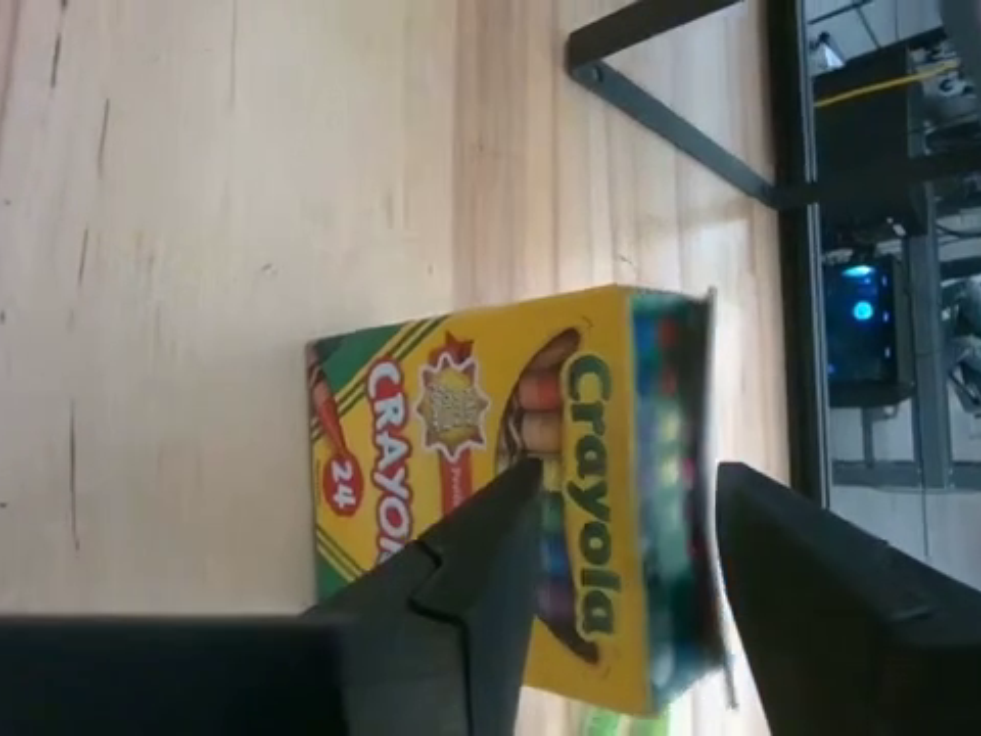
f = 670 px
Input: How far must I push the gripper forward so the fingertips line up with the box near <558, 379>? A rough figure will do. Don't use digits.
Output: one centimetre
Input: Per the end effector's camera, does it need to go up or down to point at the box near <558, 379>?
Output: up
